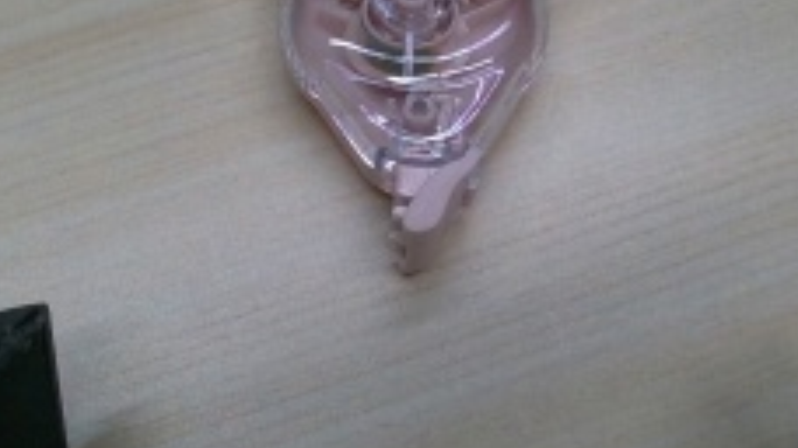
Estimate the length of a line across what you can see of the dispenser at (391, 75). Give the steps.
Physical size ~ 3.7 cm
Endpoints: (292, 75), (533, 75)
Size in the image = 533 - 292 = 241 px
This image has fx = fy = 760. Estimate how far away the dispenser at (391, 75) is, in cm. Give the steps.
Distance from the camera = focal length * physical size / size in the image = 760 * 3.7 / 241 = 11.7 cm
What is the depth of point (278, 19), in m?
0.132
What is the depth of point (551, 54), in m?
0.129
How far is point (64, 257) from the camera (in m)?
0.112
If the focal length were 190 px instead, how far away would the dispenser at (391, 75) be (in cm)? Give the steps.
Distance from the camera = focal length * physical size / size in the image = 190 * 3.7 / 241 = 2.9 cm
